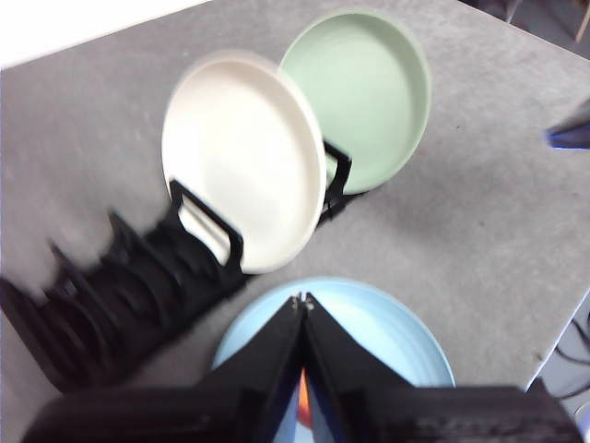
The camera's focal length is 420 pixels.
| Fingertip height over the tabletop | 25.8 centimetres |
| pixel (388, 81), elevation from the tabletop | 12.1 centimetres |
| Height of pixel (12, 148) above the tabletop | 0.0 centimetres |
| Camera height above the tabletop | 37.8 centimetres |
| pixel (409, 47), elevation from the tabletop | 15.9 centimetres |
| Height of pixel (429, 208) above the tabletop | 0.0 centimetres |
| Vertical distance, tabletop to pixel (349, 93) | 9.7 centimetres |
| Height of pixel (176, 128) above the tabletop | 9.9 centimetres |
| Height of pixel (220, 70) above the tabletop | 16.0 centimetres |
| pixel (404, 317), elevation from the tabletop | 2.0 centimetres |
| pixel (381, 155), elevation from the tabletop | 6.5 centimetres |
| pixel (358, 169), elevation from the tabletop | 4.5 centimetres |
